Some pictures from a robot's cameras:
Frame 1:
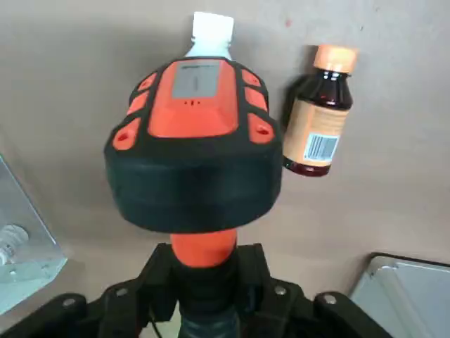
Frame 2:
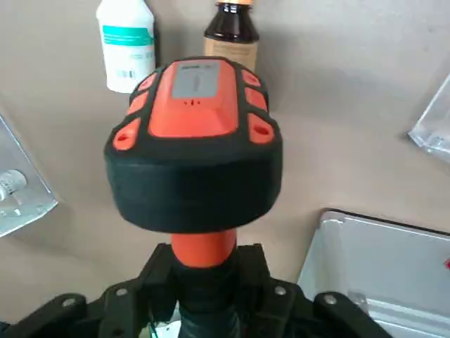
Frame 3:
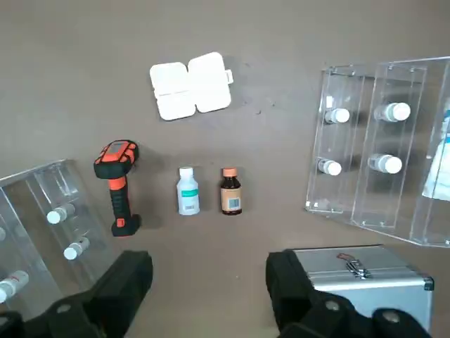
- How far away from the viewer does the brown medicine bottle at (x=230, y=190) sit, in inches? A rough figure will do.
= 23
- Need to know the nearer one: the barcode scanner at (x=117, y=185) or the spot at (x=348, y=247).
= barcode scanner at (x=117, y=185)
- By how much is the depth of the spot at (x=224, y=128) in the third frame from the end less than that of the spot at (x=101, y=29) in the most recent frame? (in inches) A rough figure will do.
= 18
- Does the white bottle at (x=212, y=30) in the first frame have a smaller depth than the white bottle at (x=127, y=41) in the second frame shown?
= Yes.
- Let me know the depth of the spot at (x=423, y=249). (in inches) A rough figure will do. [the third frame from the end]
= 12
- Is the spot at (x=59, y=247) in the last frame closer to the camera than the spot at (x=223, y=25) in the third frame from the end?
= No.
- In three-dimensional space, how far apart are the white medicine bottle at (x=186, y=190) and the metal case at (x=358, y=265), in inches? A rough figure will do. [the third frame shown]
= 15
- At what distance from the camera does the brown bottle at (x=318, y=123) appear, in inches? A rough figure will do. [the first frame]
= 8
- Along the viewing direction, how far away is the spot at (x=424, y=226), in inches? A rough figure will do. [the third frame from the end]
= 12
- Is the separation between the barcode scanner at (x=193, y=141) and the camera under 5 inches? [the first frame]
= Yes.
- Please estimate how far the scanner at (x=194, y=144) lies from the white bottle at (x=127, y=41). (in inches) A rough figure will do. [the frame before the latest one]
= 7
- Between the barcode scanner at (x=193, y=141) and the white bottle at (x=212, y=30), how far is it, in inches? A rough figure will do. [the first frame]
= 5
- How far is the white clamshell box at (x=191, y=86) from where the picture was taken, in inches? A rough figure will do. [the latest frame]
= 22
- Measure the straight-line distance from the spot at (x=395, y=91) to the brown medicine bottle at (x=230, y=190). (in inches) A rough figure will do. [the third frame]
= 16
